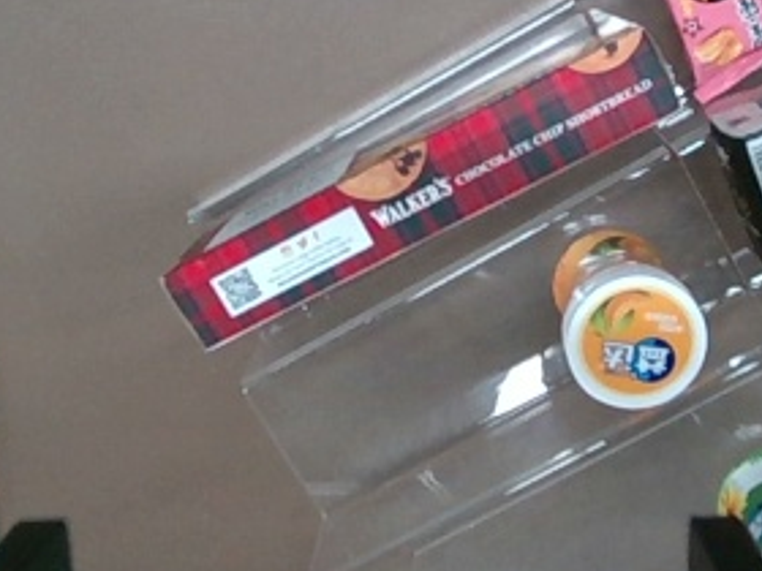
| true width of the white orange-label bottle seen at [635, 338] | 5 centimetres |
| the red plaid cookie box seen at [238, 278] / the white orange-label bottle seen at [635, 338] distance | 18 centimetres |
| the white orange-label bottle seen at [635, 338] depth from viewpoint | 40 centimetres |
